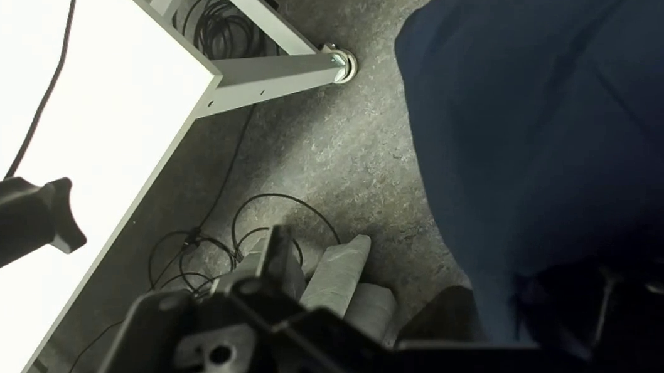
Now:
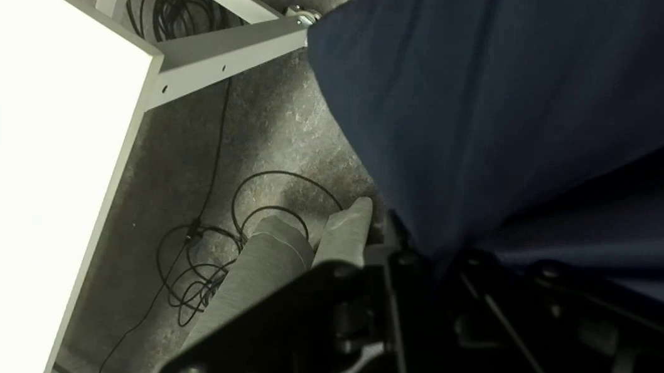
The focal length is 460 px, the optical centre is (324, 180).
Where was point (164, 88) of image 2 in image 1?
[210, 103]
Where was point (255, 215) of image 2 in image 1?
[254, 234]
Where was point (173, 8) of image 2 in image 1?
[216, 25]
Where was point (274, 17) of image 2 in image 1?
[311, 51]
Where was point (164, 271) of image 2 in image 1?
[154, 273]
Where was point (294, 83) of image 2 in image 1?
[316, 114]
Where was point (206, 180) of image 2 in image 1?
[214, 192]
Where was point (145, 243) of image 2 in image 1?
[141, 242]
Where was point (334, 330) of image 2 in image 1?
on the gripper
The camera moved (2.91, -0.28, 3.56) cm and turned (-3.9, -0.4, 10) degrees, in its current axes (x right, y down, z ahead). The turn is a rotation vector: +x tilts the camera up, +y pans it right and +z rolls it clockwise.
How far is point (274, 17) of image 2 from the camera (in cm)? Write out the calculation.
Match in image 1: (311, 51)
Lens distortion: small
With the camera's turn undone = (311, 51) rotated by (3.9, 0.4, -10) degrees = (289, 21)
Parallax in x = 289 − 274 = 15 px
Pixels from centre = 289 − 324 = -35 px
Depth = (focal length × move right − pixels from centre × move ahead) ÷ parallax = (460 × 2.91 − (-35) × 3.56) ÷ 15 = (1338.6 − (-124.6)) ÷ 15 = 1463.2 ÷ 15 = 97.5 cm
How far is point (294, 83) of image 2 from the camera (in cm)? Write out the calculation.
Match in image 1: (316, 114)
Lens distortion: small
With the camera's turn undone = (316, 114) rotated by (3.9, 0.4, -10) degrees = (305, 84)
Parallax in x = 305 − 294 = 11 px
Pixels from centre = 305 − 324 = -19 px
Depth = (focal length × move right − pixels from centre × move ahead) ÷ parallax = (460 × 2.91 − (-19) × 3.56) ÷ 11 = (1338.6 − (-67.64)) ÷ 11 = 1406.24 ÷ 11 = 127.8 cm
